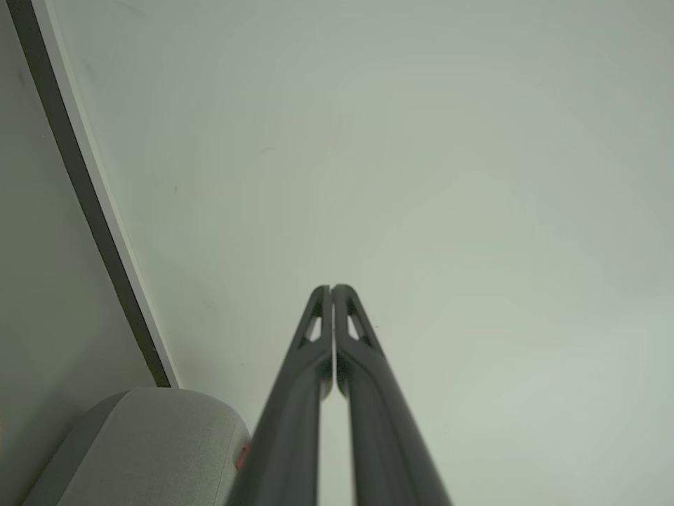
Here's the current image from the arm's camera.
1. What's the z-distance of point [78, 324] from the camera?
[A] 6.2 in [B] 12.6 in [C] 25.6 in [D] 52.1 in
C
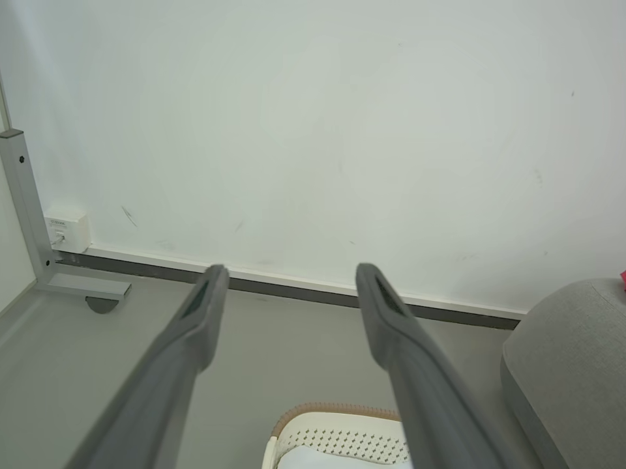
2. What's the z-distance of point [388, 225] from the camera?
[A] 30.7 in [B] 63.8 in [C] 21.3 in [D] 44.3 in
A
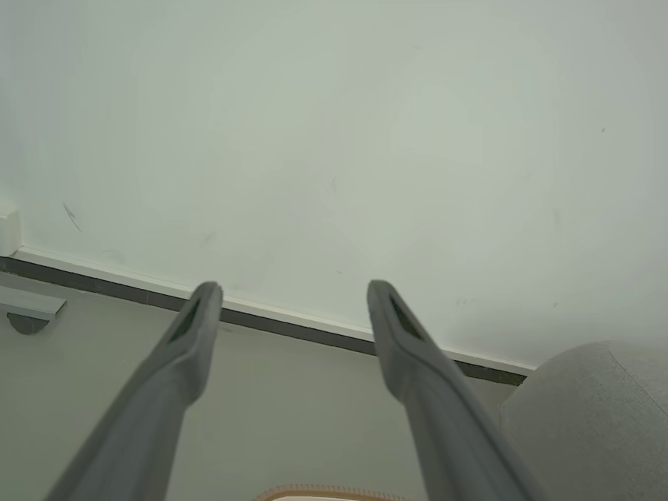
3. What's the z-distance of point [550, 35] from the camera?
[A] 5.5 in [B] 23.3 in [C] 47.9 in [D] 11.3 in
B
